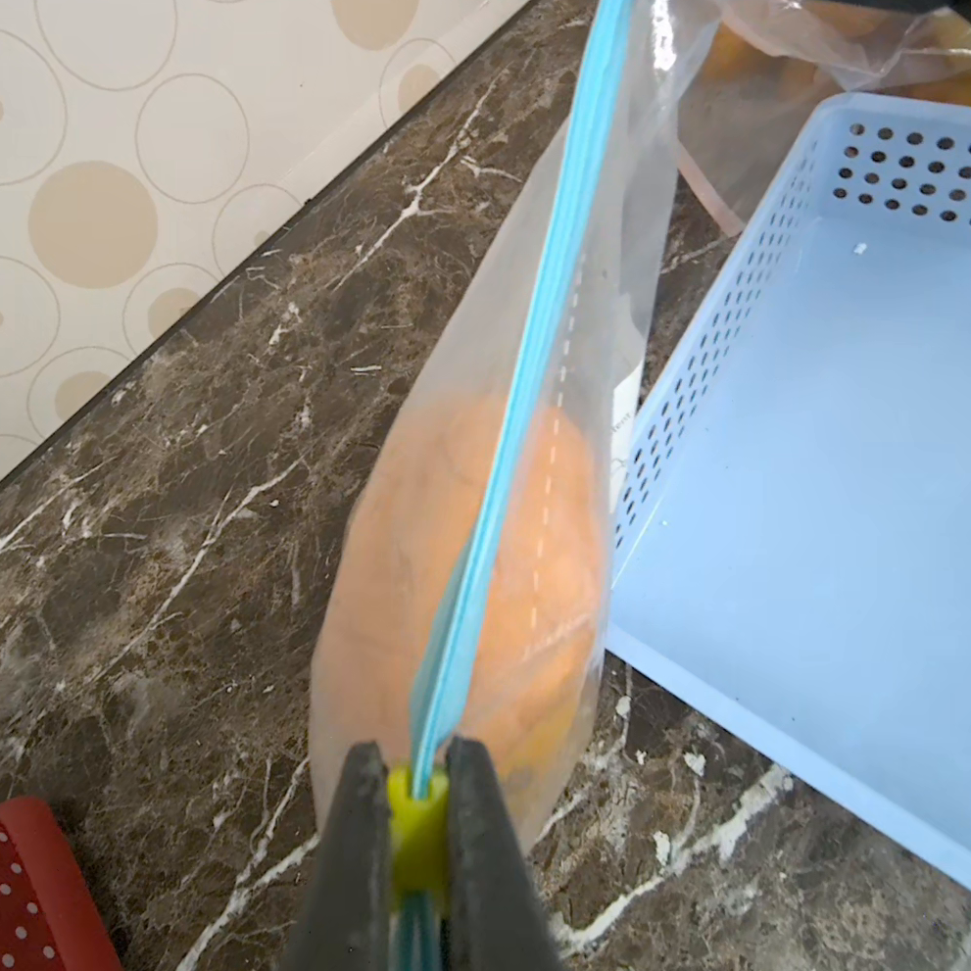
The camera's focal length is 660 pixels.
- What is the Euclidean distance from the gripper fingertips to the little yellow-green slider at x=412, y=831, in millimeters?
- 16mm.
